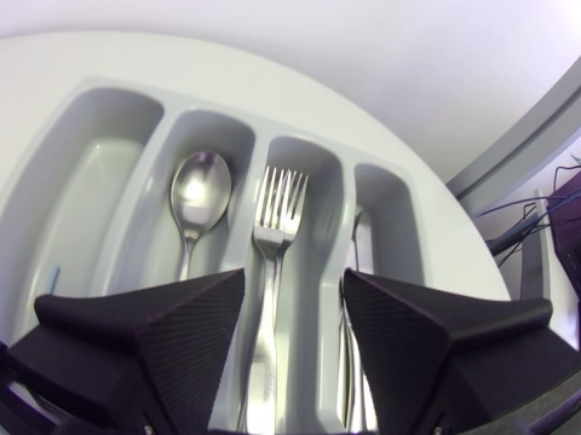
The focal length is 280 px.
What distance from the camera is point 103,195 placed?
17.0 centimetres

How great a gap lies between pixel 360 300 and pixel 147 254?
134mm

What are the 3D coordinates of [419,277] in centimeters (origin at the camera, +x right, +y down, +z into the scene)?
(9.1, 4.3, 17.7)

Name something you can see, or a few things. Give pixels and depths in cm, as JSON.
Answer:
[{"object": "fork", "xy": [272, 236], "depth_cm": 20.1}]

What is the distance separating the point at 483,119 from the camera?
0.50 meters

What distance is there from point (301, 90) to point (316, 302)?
0.27 meters

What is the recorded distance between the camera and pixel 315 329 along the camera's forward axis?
0.16 m

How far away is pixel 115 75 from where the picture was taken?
0.23 meters

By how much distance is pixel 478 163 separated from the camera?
0.33m

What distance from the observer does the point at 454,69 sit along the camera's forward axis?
393 millimetres

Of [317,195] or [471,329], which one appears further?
[317,195]

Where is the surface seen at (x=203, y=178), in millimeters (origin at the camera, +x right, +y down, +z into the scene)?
(-61, -27, 185)

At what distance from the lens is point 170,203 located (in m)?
0.18

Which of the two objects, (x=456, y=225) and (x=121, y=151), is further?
(x=456, y=225)

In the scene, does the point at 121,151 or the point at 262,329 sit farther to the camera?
the point at 121,151

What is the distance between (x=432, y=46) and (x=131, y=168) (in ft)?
1.57

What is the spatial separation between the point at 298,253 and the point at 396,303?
13.3 centimetres

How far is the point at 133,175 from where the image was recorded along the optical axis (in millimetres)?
131
